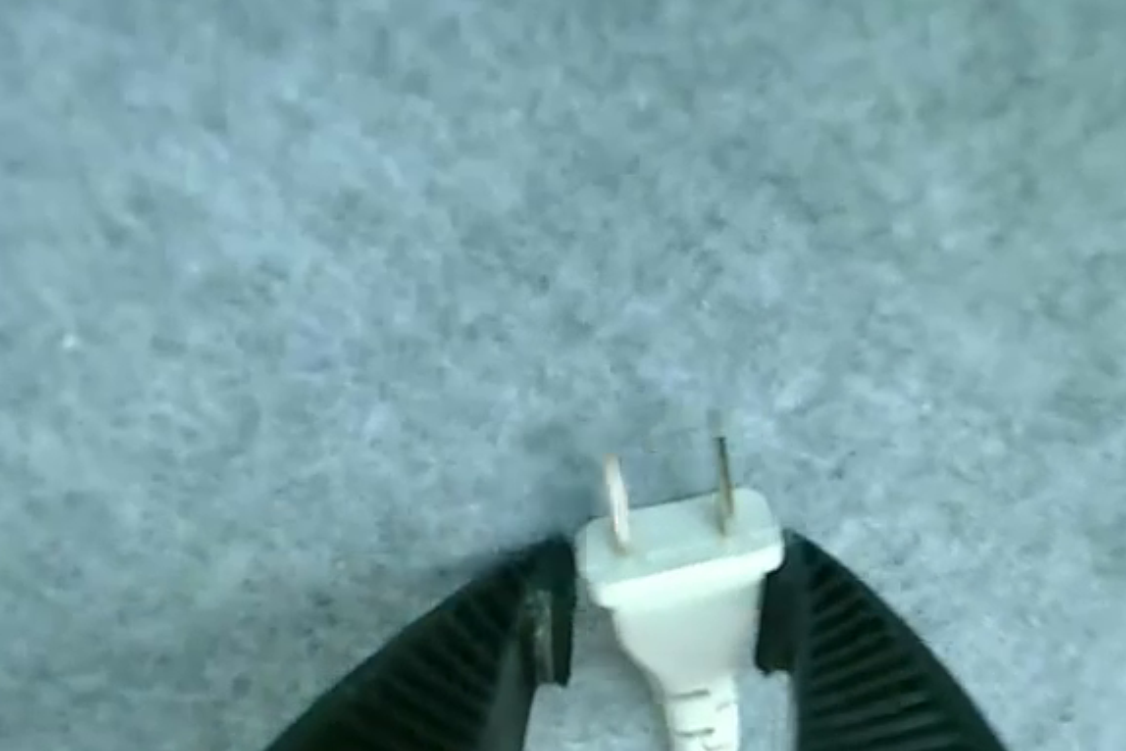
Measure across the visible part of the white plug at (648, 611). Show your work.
Actual span ≈ 2.3 cm
Endpoints: (589, 597), (757, 638)
Apparent span = √((757 - 589)² + (638 - 597)²) = 173 px
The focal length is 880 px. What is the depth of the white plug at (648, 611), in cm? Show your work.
Distance from the camera = focal length × actual span / apparent span = 880 × 2.3 / 173 = 11.7 cm
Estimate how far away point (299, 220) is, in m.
0.098
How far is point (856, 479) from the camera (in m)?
0.122
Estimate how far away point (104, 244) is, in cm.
9.5
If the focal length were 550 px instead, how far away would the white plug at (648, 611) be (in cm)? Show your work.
Distance from the camera = focal length × actual span / apparent span = 550 × 2.3 / 173 = 7.3 cm
